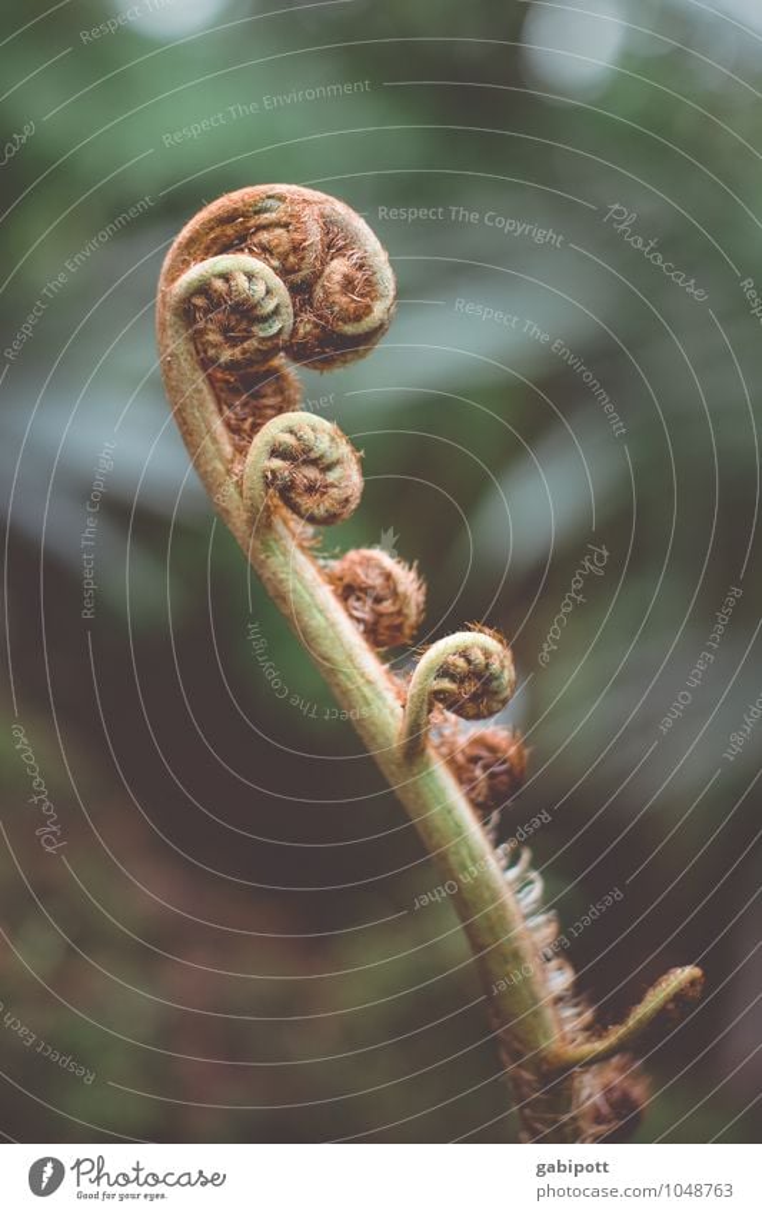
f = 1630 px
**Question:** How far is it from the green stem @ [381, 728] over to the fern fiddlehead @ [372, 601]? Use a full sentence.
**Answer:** The fern fiddlehead @ [372, 601] lies at a distance from the green stem @ [381, 728] of about 3.3 cm.

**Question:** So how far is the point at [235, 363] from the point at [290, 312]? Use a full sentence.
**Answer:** Between the point at [235, 363] and the point at [290, 312], the distance is 1.3 cm.

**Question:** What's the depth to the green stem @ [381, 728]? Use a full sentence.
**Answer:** Seen from the camera, the green stem @ [381, 728] lies at a depth of 27.0 cm.

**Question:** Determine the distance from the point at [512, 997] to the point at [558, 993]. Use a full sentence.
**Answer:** The distance of the point at [512, 997] from the point at [558, 993] is about 1.1 cm.

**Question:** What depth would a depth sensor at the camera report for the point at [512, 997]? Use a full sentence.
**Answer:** The point at [512, 997] appears at a camera distance of 27.4 cm.

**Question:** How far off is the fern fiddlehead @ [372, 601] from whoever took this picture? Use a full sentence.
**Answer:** The estimated depth of the fern fiddlehead @ [372, 601] from the camera is 29.5 cm.

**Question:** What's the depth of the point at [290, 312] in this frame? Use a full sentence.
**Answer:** From where the picture was taken, the point at [290, 312] is about 27.8 cm away.

